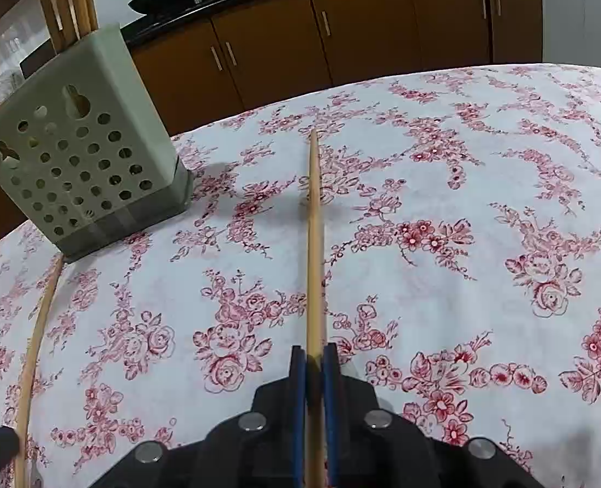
### Compute the norm of the vector from point <112, 323> to the clamped chopstick located at <314, 246>. (in centimetres)
12.7

